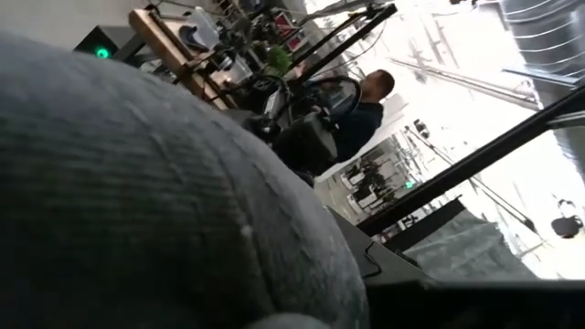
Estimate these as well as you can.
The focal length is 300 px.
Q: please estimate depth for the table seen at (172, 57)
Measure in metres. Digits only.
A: 1.60
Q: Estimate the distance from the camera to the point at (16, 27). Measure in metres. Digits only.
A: 1.91
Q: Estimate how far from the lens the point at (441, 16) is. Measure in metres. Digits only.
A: 3.44
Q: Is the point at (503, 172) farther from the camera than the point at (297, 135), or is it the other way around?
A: point at (503, 172)
